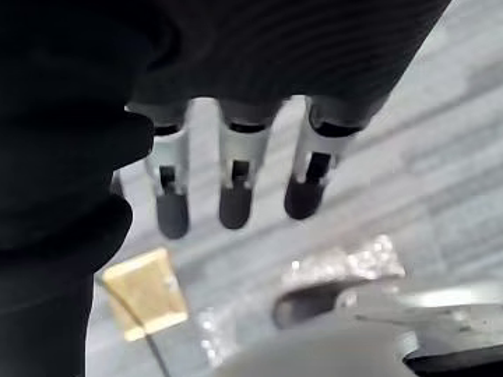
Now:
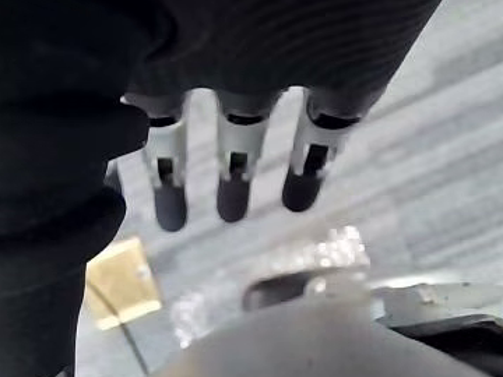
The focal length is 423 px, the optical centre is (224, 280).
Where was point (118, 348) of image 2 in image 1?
[143, 359]
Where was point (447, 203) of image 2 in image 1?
[484, 211]
